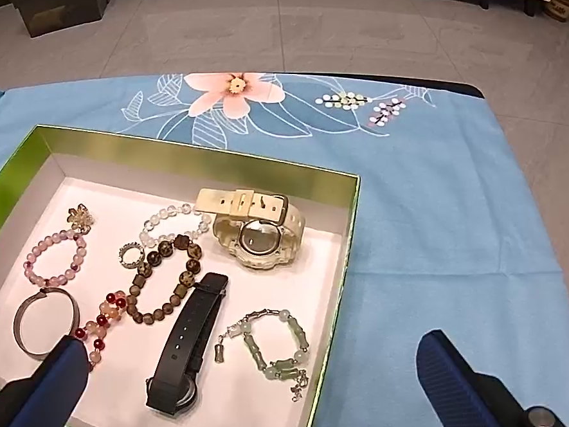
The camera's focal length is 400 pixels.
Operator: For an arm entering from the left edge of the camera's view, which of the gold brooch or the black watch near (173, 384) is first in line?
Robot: The gold brooch.
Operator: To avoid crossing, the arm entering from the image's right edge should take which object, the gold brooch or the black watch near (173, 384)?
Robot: The black watch.
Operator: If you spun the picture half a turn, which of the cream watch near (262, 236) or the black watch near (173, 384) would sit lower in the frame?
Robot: The cream watch.
